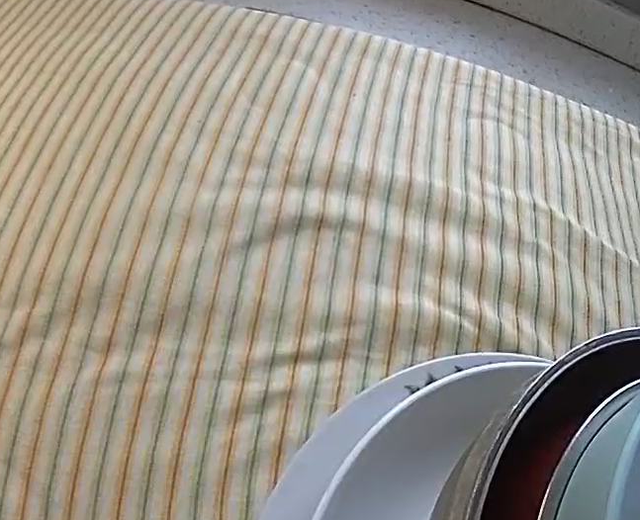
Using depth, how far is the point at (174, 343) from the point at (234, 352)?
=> about 2.4 cm
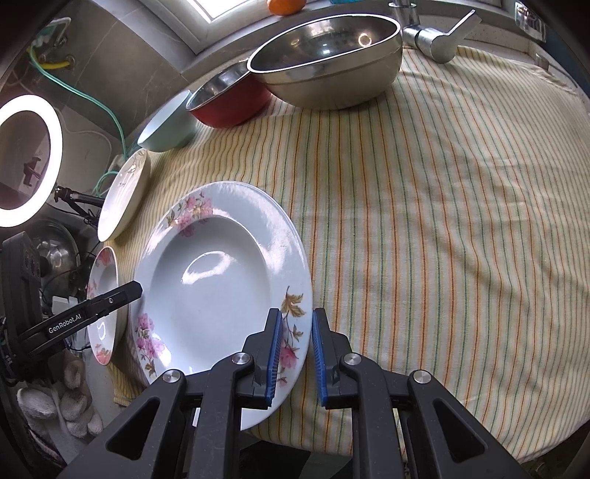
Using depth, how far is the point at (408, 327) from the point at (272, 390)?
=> about 9.1 cm
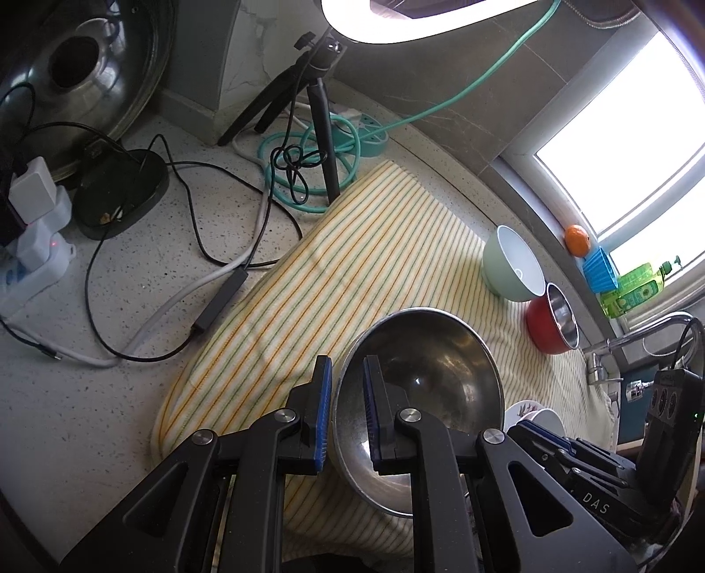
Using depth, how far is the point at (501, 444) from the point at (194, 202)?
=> about 32.4 cm
